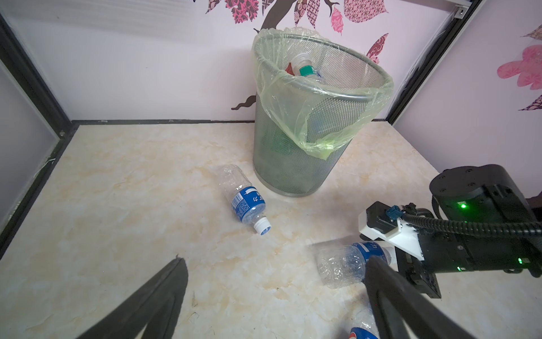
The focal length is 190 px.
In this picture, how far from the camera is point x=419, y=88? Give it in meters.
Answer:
about 0.784 meters
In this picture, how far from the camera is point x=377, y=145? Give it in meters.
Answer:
about 0.715 meters
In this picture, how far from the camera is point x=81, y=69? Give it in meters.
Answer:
about 0.463 meters
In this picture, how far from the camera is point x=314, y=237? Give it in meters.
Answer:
about 0.423 meters
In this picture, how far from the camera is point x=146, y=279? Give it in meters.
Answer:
about 0.319 meters
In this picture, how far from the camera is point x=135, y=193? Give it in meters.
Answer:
about 0.413 meters
